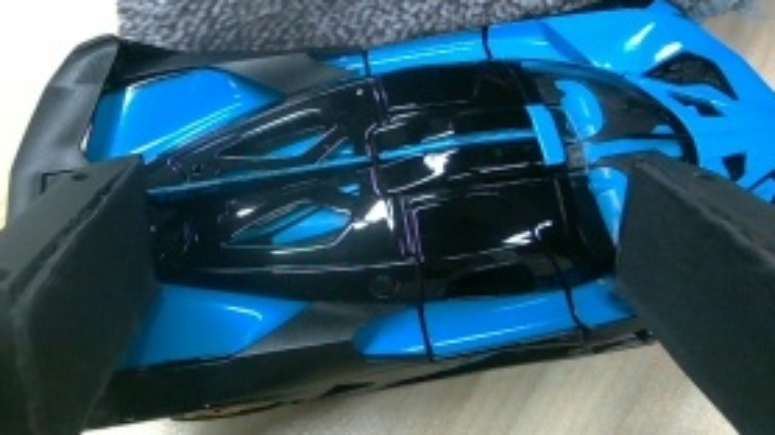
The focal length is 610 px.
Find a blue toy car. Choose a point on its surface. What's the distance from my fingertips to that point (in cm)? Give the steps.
Where the fingertips would meet: pixel (378, 191), depth ~ 11.4 cm
Blue toy car: pixel (386, 185), depth ~ 9.3 cm
Forward = object depth - fingertip depth = 9.3 - 11.4 = -2.1 cm
Right of the fingertips ~ 0.0 cm
Down from the fingertips ~ -0.2 cm
Distance = sqrt(forward**2 + right**2 + down**2) = sqrt((-2.1)**2 + 0.0**2 + (-0.2)**2) = 2.1 cm
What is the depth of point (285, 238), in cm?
9.2
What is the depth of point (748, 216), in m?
0.070
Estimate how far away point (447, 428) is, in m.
0.114
